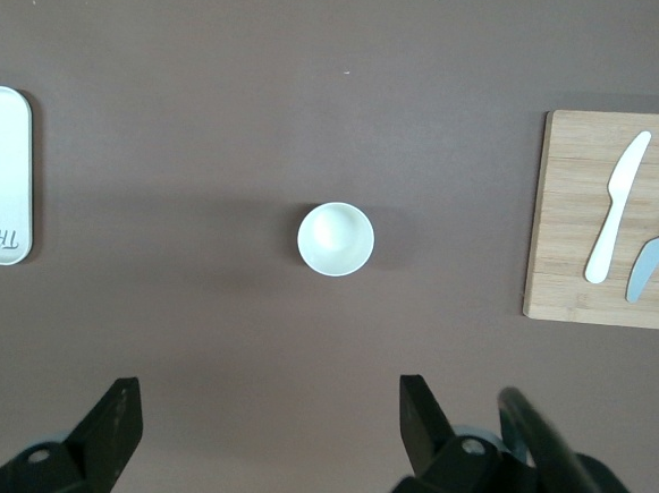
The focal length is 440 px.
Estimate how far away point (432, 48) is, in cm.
49.0
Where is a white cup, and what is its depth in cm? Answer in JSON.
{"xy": [335, 232], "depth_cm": 51.9}
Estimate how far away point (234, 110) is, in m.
0.52
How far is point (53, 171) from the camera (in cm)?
54.2
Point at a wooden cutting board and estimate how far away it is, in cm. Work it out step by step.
Pixel: (584, 142)
Opposite edges: (591, 322), (599, 112)
Size in the image = sqrt((599 - 591)**2 + (322 - 112)**2) = 210 px
Actual size ~ 23.5 cm
Distance = focal length * actual size / size in the image = 440 * 23.5 / 210 = 49.2 cm
